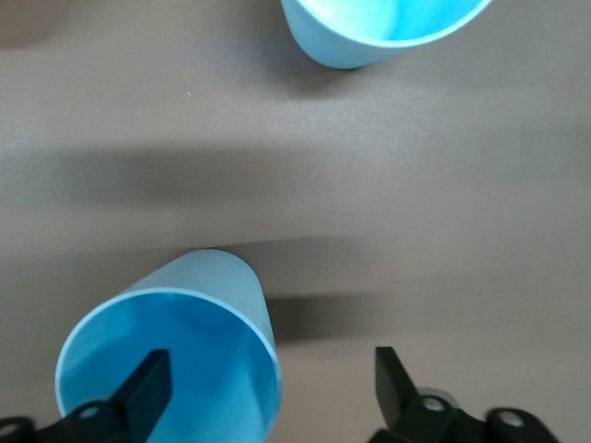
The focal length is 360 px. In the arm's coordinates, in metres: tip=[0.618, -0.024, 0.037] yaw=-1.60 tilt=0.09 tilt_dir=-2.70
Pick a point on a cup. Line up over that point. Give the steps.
Cup: at (199, 308)
Where the gripper would land: (274, 352)
Offset right in the image ≈ -0.042 m
Offset up in the image ≈ 0.005 m
Image right, in the arm's axes = (cos(yaw), sin(yaw)) = (cos(-1.60), sin(-1.60)) = (-0.029, -1.000)
Image up, in the arm's axes = (-sin(yaw), cos(yaw)) = (1.000, -0.029)
Move = offset right · image right + offset up · image up = -0.042 · (-0.029, -1.000) + 0.005 · (1.000, -0.029) = (0.006, 0.042) m
Target = tip + move = (0.618, -0.024) + (0.006, 0.042) = (0.624, 0.018) m
Length of the move = √(0.006² + 0.042²) = 0.042 m
Lined up already (within 0.02 m)? 0.042 ≥ 0.02, so no
